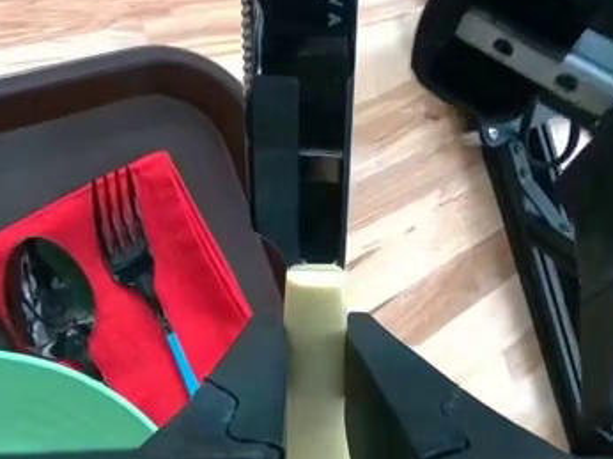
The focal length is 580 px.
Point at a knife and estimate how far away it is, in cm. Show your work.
Position in the image: (302, 116)
Edge pixels: (248, 93), (353, 93)
Apparent size = 353 - 248 = 105 px
Actual size ~ 1.5 cm
Depth = focal length * actual size / apparent size = 580 * 1.5 / 105 = 8.3 cm
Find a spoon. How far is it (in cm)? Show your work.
Position in the image: (48, 303)
Edge pixels: (12, 312), (95, 307)
Apparent size = sqrt((95 - 12)**2 + (312 - 307)**2) = 83 px
Actual size ~ 3.7 cm
Depth = focal length * actual size / apparent size = 580 * 3.7 / 83 = 25.9 cm
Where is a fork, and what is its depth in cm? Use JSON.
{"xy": [124, 231], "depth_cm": 30.0}
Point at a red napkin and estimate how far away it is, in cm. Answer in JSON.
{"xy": [218, 282], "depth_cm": 32.7}
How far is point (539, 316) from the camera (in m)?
0.502
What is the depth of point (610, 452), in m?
0.498
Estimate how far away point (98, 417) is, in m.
0.268
